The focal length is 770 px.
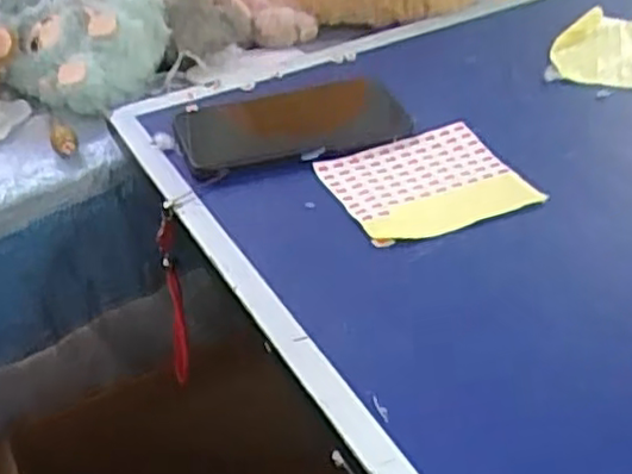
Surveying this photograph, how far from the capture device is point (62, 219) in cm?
59.8

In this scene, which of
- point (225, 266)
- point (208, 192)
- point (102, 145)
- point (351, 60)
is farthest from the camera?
point (351, 60)

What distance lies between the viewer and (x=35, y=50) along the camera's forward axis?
0.647 m

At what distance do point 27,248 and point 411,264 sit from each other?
0.309m

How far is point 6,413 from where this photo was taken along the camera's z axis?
0.666m

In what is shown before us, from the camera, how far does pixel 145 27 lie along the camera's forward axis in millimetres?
658

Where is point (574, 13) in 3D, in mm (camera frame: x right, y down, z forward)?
(221, -193, 710)

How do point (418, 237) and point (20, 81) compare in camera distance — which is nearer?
point (418, 237)

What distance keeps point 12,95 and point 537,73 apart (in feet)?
1.461

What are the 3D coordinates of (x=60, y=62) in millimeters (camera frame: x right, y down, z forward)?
(-220, -150, 650)

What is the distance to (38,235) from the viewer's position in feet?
1.939

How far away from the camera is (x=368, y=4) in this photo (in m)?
0.762

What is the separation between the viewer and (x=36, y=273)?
0.613 m

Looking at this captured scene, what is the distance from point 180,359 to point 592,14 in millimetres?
463

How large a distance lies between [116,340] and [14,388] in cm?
9.8

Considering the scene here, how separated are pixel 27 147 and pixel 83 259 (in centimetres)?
10.3

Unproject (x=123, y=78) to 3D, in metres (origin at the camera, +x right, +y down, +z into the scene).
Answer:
(-0.164, -0.135, 0.646)

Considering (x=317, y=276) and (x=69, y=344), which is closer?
(x=317, y=276)

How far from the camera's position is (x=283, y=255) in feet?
1.607

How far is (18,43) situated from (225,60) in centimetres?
18.1

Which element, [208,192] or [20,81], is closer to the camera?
[208,192]

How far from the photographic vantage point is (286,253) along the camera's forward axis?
491 mm

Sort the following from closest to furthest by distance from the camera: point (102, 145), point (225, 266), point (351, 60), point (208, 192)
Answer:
1. point (225, 266)
2. point (208, 192)
3. point (102, 145)
4. point (351, 60)
